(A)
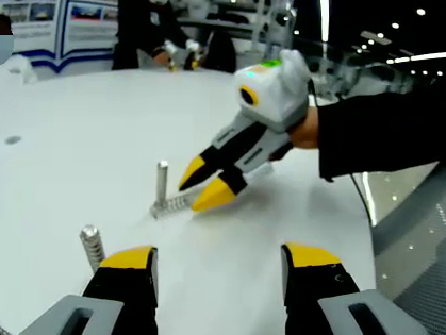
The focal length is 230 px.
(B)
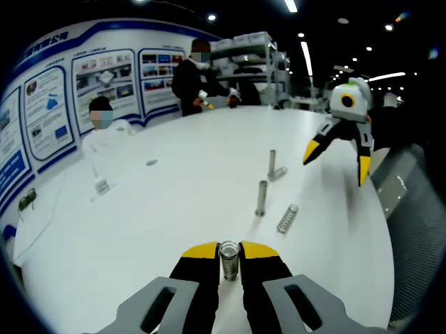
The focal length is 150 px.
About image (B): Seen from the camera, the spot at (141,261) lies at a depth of 147 mm.
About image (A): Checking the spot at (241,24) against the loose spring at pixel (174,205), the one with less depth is the loose spring at pixel (174,205).
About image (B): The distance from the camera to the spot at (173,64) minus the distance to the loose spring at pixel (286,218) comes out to 1804 mm.
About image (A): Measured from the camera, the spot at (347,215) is 300 mm away.
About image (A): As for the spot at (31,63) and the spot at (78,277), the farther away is the spot at (31,63).
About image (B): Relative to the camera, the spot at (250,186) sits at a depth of 283 mm.
